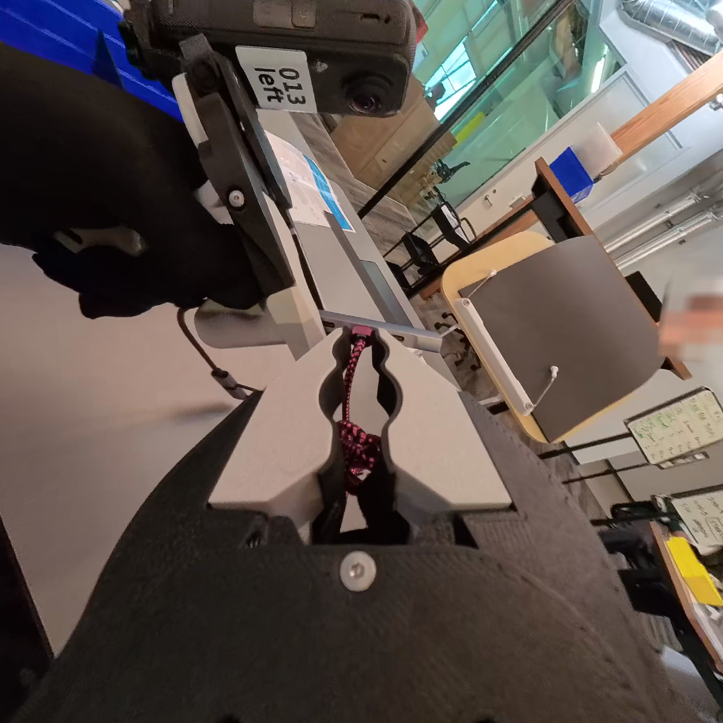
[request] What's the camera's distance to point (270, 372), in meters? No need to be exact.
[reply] 0.37
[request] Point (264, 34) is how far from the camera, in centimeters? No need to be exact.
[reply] 12
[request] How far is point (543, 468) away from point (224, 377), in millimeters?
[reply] 303
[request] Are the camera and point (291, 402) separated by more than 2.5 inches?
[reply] yes
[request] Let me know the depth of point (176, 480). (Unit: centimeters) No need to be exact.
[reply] 7
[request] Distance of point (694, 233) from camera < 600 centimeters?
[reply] yes
